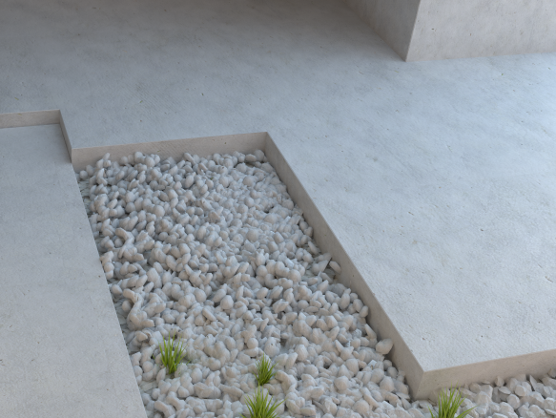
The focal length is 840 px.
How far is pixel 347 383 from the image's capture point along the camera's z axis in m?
2.19

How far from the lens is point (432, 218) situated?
273 centimetres

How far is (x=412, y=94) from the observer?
342 centimetres

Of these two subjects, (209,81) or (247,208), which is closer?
(247,208)

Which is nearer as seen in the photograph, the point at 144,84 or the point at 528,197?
the point at 528,197

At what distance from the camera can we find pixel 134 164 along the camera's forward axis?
9.56 feet

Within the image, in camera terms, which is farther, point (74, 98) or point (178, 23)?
point (178, 23)

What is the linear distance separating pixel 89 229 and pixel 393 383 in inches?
40.2

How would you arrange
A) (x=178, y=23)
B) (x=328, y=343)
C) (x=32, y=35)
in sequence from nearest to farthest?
(x=328, y=343) → (x=32, y=35) → (x=178, y=23)

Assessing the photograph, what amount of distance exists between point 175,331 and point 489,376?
0.84m

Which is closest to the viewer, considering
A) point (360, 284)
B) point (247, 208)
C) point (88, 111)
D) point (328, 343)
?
point (328, 343)

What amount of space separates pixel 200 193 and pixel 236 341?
2.25 ft

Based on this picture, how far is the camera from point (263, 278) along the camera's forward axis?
2.51 m

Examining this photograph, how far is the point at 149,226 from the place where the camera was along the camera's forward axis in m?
2.58

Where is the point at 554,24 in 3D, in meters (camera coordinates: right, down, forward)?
(1.19, -0.80, 3.82)

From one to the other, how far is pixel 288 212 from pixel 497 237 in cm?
66

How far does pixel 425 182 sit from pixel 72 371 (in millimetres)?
1391

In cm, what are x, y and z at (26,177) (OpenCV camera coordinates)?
(-83, -10, 273)

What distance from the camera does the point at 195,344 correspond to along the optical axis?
225cm

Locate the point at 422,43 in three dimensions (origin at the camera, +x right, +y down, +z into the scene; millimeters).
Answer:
(600, -690, 3629)

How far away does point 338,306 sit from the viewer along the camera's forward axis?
245cm

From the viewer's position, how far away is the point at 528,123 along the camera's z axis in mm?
3330

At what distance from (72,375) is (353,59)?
2.04 meters
